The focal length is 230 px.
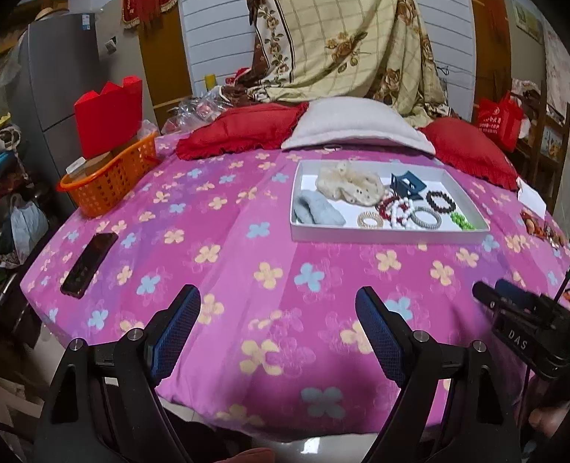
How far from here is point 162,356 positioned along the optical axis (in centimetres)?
6.4

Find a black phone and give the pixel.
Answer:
[90, 264]

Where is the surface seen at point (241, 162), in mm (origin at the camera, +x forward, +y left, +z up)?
(559, 109, 176)

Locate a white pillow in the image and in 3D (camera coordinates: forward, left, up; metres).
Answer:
(355, 125), at (0.534, -0.186, 0.278)

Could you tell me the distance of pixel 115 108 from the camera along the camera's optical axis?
0.372m

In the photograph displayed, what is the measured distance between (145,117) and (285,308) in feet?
5.463

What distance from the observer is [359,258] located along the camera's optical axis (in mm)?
295

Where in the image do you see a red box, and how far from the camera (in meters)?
(108,115), 0.369 meters

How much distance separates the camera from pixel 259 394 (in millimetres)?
174

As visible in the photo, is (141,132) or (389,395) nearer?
(389,395)

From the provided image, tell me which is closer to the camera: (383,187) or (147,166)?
(383,187)

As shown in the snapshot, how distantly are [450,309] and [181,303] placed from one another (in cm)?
28.6

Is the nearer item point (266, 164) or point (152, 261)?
point (152, 261)

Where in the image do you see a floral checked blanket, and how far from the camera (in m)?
(340, 41), 0.769 m

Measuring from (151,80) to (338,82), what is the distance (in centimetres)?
117.9

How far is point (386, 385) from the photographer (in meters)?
0.168

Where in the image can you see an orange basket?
[106, 186]

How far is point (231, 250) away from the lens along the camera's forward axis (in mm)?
322

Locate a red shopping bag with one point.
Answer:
(500, 119)

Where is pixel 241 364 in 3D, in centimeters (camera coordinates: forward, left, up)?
(19.8, 4.2, -13.4)

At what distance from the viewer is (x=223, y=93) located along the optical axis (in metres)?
0.917

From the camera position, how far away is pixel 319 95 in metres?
0.883

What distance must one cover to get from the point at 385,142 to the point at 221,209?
46.4 centimetres
